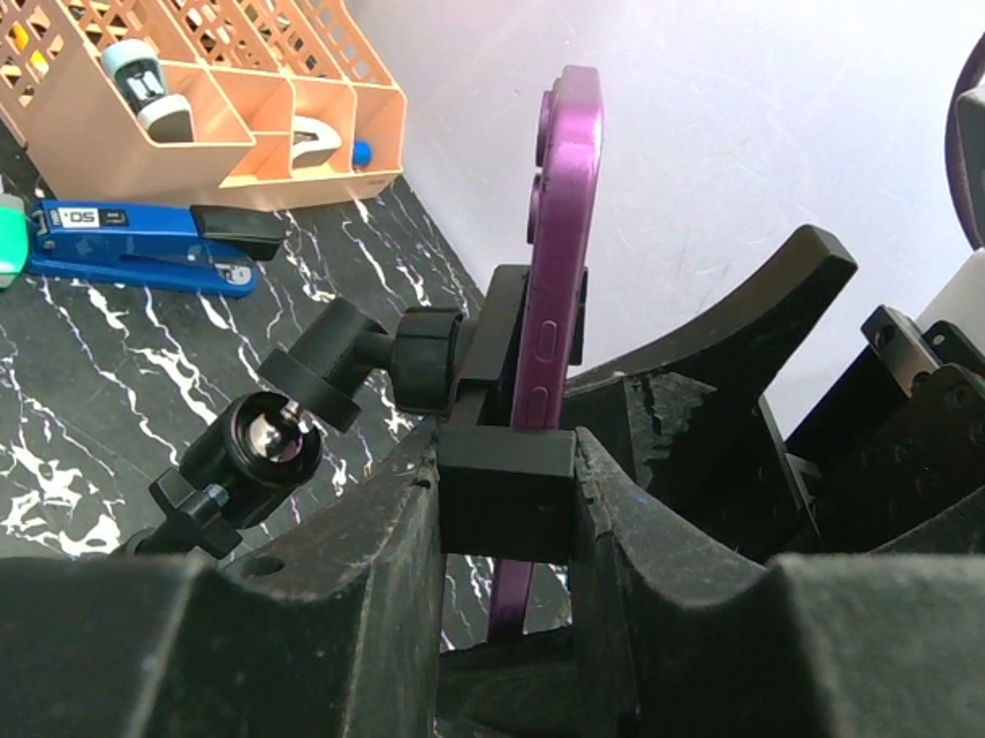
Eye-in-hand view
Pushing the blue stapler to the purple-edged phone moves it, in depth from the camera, closer
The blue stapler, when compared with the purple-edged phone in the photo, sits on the left.
